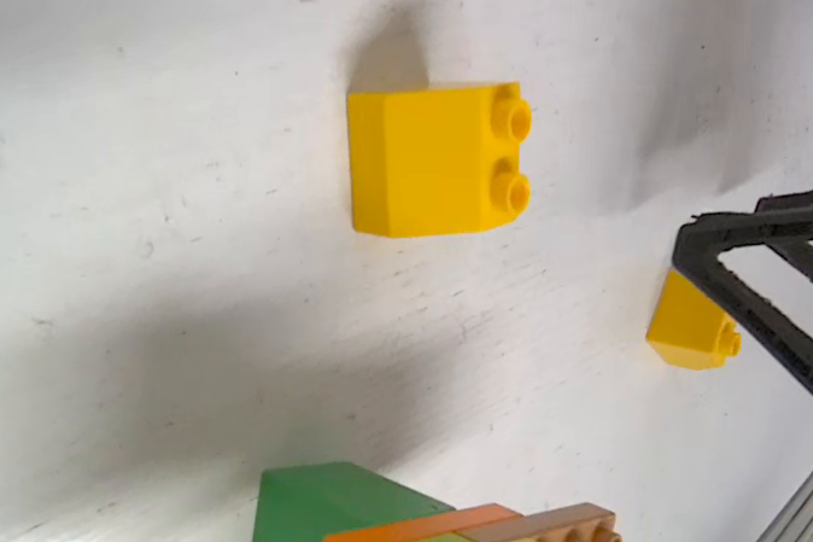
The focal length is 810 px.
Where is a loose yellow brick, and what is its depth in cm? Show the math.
Position in the image: (436, 161)
Edges: (350, 167), (520, 157)
Span in pixels = √((520 − 350)² + (167 − 157)²) = 170 px
True span ≈ 4.1 cm
Depth = focal length × true span ÷ span in pixels = 810 × 4.1 ÷ 170 = 19.5 cm
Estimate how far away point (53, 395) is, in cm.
15.8
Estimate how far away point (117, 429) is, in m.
0.170
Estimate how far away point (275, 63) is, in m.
0.179
